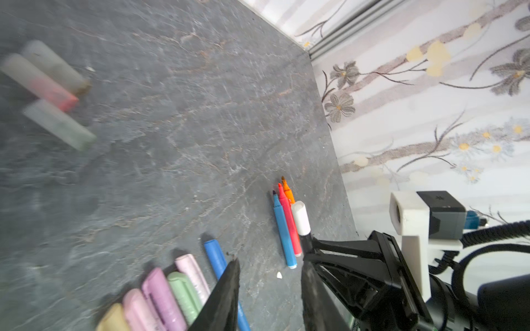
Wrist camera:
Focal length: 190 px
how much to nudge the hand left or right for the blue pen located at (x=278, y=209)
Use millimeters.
15 mm to the right
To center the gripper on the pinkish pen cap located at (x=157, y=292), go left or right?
left
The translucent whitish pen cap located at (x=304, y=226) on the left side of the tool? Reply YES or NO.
NO
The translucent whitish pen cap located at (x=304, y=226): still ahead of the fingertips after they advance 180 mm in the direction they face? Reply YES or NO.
NO
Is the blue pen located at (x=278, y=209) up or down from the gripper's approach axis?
down
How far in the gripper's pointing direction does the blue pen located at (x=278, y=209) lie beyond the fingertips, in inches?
approx. 6.8 in
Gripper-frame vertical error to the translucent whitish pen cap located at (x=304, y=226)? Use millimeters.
58 mm down
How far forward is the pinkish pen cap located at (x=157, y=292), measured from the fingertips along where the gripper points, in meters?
approx. 0.030 m
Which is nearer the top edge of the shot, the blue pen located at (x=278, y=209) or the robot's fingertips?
the blue pen located at (x=278, y=209)
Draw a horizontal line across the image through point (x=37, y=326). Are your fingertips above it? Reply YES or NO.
YES
